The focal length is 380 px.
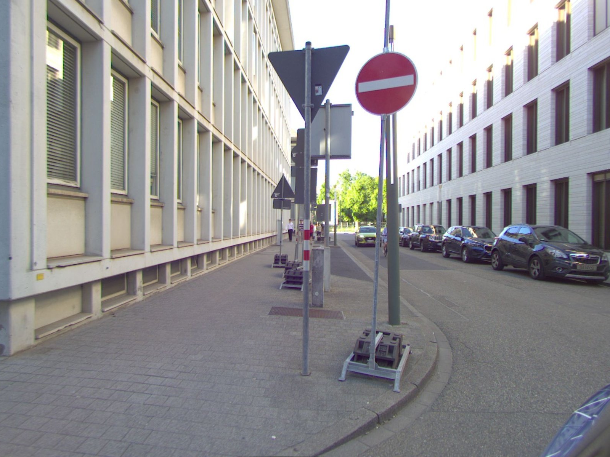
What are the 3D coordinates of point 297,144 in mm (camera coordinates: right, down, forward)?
(-199, -2068, 9660)

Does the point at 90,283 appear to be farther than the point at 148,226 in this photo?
No

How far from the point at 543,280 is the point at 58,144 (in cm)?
1187

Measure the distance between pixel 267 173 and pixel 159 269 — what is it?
1482 cm

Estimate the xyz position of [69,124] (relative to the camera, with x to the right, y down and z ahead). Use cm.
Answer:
(-321, -136, 495)

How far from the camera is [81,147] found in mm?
5087

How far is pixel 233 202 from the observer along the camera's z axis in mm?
14251

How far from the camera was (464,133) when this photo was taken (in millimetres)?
28791

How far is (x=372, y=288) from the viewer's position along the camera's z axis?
9.10 meters

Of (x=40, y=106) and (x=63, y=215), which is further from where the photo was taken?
(x=63, y=215)

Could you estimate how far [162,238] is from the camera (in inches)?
306

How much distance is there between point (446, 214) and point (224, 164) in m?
24.9

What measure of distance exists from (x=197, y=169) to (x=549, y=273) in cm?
1036

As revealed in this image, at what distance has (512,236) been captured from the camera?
13.3m

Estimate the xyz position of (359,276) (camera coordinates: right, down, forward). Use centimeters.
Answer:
(160, 137, 1142)

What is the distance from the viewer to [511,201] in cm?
2282

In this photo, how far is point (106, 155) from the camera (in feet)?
19.0

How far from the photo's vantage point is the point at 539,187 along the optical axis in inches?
780

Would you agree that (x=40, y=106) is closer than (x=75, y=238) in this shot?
Yes

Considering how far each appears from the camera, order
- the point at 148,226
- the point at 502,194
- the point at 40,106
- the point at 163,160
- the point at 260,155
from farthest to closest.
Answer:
1. the point at 502,194
2. the point at 260,155
3. the point at 163,160
4. the point at 148,226
5. the point at 40,106

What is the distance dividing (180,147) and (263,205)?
39.0ft

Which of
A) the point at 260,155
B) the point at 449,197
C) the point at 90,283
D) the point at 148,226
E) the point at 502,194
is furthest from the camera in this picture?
the point at 449,197

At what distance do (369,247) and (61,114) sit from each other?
75.1 feet
